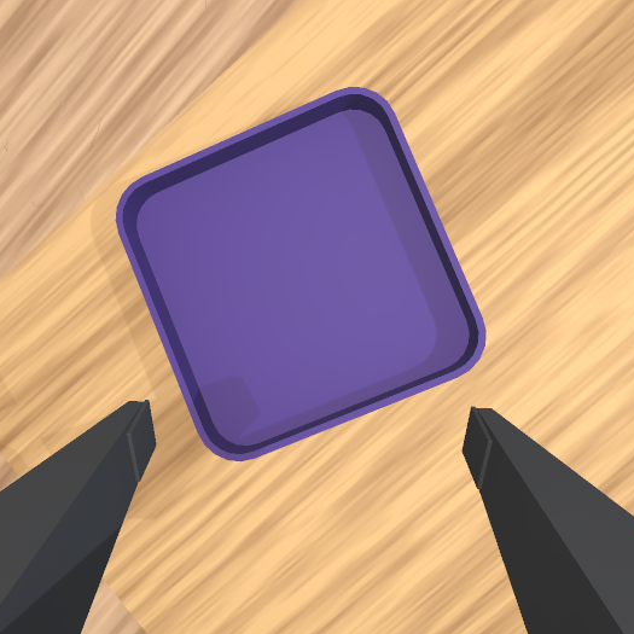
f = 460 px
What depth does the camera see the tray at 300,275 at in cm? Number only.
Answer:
21.8
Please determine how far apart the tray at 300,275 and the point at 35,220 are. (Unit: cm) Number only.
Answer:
13.6
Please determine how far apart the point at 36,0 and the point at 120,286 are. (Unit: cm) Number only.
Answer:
15.1
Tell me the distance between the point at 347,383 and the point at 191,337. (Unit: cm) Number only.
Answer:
7.7
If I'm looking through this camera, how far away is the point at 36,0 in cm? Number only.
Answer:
23.1
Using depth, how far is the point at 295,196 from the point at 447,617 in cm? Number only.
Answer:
20.8
